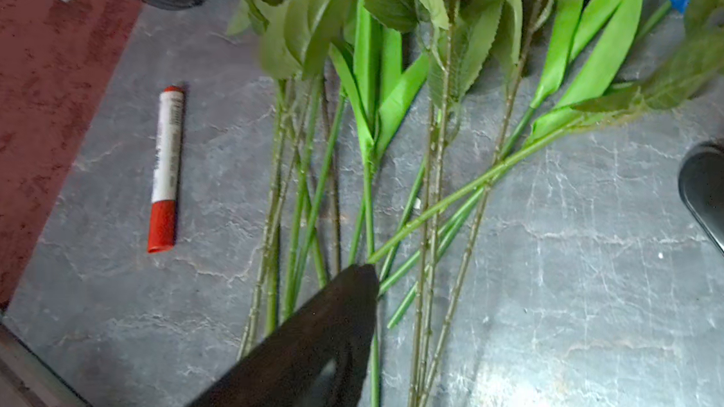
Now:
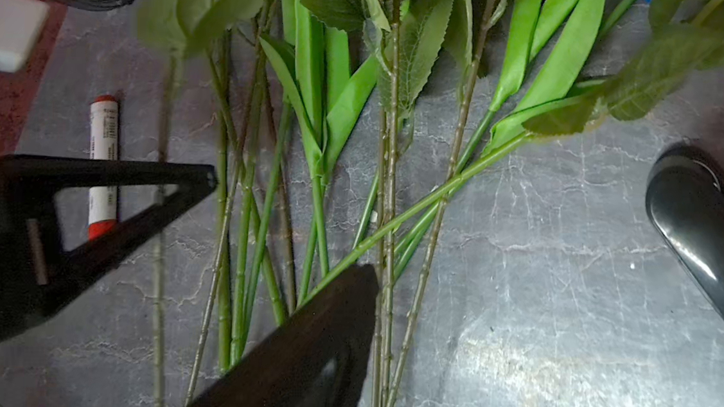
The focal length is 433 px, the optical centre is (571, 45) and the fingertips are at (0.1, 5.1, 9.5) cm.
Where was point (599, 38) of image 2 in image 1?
[634, 44]
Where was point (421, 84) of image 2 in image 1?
[471, 78]
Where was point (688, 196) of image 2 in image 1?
[716, 188]
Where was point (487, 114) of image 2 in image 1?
[527, 111]
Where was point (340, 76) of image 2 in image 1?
[392, 73]
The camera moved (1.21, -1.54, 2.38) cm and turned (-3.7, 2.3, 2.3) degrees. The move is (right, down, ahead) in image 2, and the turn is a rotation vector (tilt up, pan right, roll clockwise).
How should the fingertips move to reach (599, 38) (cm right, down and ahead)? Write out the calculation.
Match in image 1: (634, 44)
Lens distortion: small
Corrected for the turn = (634, 44) rotated by (3.7, -2.3, -2.3) degrees = (616, 14)
Shift in y = 14 - 38 = -24 px
Pixels from centre = 14 - 45 = -31 px
Depth = (focal length * move down - pixels from centre * move ahead) / shift = (433 * (-1.54) - (-31) * 2.38) / (-24) = (-666.82 - (-73.78)) / (-24) = -593.04 / (-24) = 24.7 cm
Right of the camera = (x - centre x) * depth / focal length = (599 - 571) * 24.7 / 433 = 1.6 cm
Down from the camera = (y - centre y) * depth / focal length = (38 - 45) * 24.7 / 433 = -0.4 cm
Offset = (right, down, depth) - fingertips = (1.6, -0.4, 24.7) - (0.1, 5.1, 9.5) = (1.5, -5.5, 15.2) cm
Between the fingers? no
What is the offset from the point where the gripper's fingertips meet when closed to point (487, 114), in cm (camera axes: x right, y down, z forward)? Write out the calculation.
Match in image 1: (527, 111)
Lens distortion: small
Corrected for the turn = (527, 111) rotated by (3.7, -2.3, -2.3) degrees = (512, 85)
Shift in y = 85 - 114 = -29 px
Pixels from centre = 85 - 45 = 40 px
Depth = (focal length * move down - pixels from centre * move ahead) / shift = (433 * (-1.54) - 40 * 2.38) / (-29) = (-666.82 - 95.2) / (-29) = -762.02 / (-29) = 26.3 cm
Right of the camera ~ -5.1 cm
Down from the camera ~ 3.9 cm
Offset = (right, down, depth) - fingertips = (-5.1, 3.9, 26.3) - (0.1, 5.1, 9.5) = (-5.2, -1.2, 16.8) cm
Between the fingers? no
